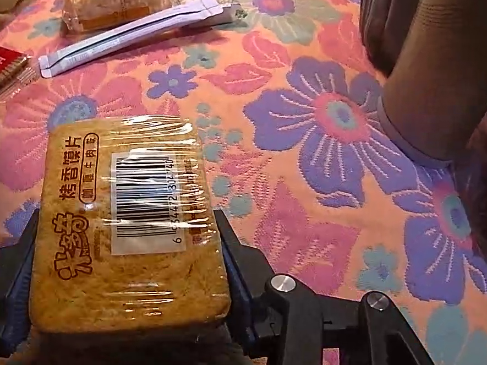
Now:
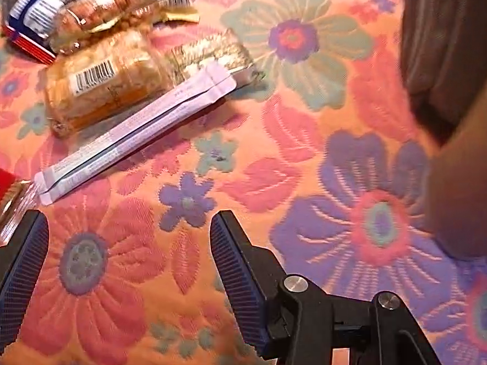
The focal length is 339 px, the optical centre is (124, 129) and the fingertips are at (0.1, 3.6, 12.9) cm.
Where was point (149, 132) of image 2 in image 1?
[148, 31]
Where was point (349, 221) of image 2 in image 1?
[313, 106]
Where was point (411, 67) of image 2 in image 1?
[367, 18]
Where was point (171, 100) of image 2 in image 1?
[169, 12]
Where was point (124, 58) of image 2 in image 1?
out of view
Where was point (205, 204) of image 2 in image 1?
[188, 85]
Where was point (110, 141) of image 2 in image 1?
[113, 33]
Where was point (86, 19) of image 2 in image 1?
out of view
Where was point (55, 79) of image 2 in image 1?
out of view
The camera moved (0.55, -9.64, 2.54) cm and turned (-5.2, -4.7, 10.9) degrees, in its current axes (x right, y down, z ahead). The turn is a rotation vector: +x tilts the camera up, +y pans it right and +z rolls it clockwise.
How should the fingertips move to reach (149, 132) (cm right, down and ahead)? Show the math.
Same point in image 1: (148, 31)
Lens distortion: small
Corrected for the turn = (148, 31) rotated by (5.2, 4.7, -10.9) degrees = (154, -10)
Parallax in y = -10 - 132 = -142 px
Pixels from centre = -10 - 129 = -139 px
Depth = (focal length * move down - pixels from centre * move ahead) / parallax = (339 * (-9.64) - (-139) * 2.54) / (-142) = (-3267.96 - (-353.06)) / (-142) = -2914.9 / (-142) = 20.5 cm
Right of the camera = (x - centre x) * depth / focal length = (149 - 124) * 20.5 / 339 = 1.5 cm
Down from the camera = (y - centre y) * depth / focal length = (132 - 129) * 20.5 / 339 = 0.2 cm
From the fingertips = (right, down, depth) - fingertips = (1.5, 0.2, 20.5) - (0.1, 3.6, 12.9) = (1.4, -3.4, 7.6) cm
Would closing now pinch that exact spot? no
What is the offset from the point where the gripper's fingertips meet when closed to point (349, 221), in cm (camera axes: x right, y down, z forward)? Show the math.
Same point in image 1: (313, 106)
Lens distortion: too large to triangulate
Depth by eye ~ 13.9 cm
Right of the camera ~ 11.4 cm
Down from the camera ~ 4.6 cm
From the fingertips = (right, down, depth) - fingertips = (11.4, 4.6, 13.9) - (0.1, 3.6, 12.9) = (11.3, 1.0, 1.0) cm
Would closing now pinch that exact spot? no
